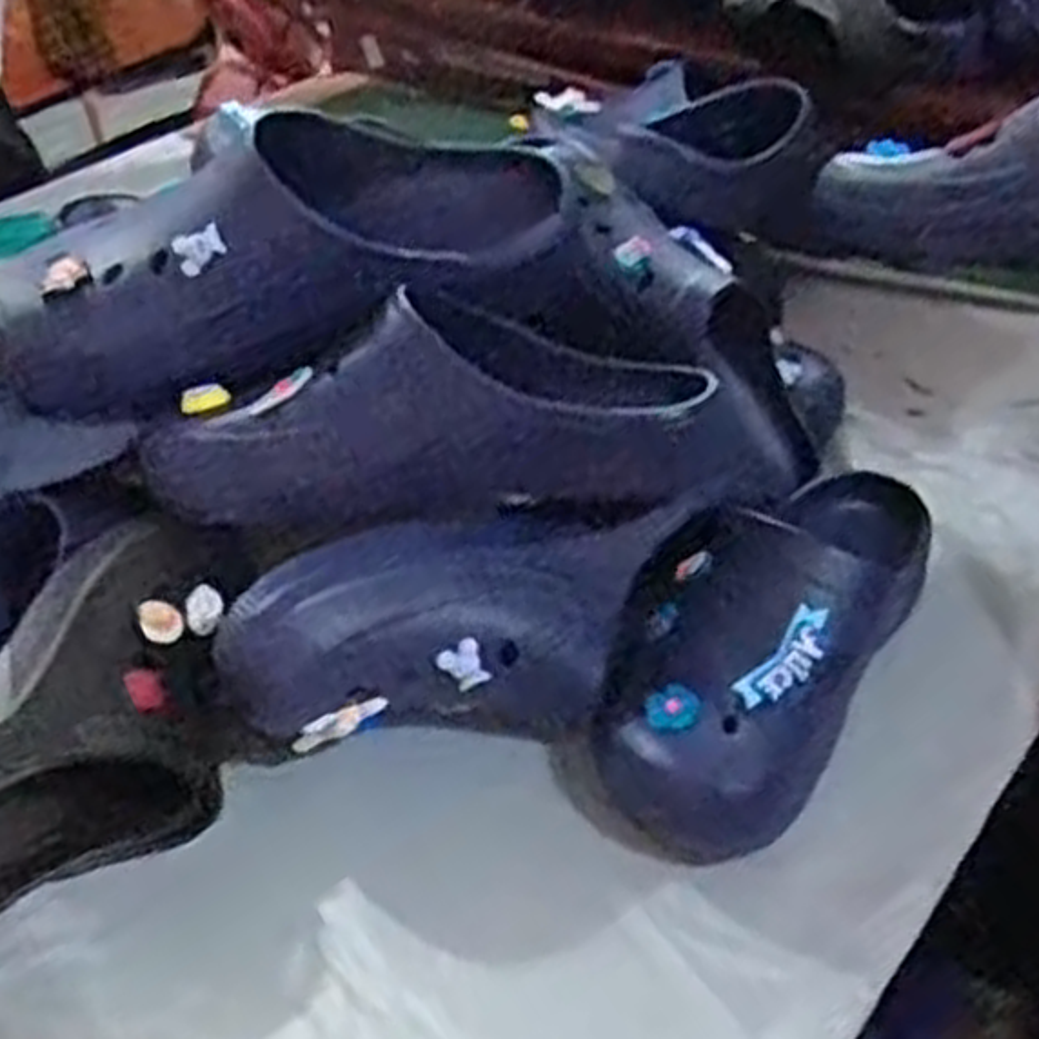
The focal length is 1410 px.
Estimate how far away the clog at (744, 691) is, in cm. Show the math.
Edges: (850, 472), (646, 849)
Physical size: about 22.0 cm
Size in the image = sqrt((850 - 646)^2 + (849 - 472)^2) = 429 px
Distance = focal length * physical size / size in the image = 1410 * 22.0 / 429 = 72.3 cm
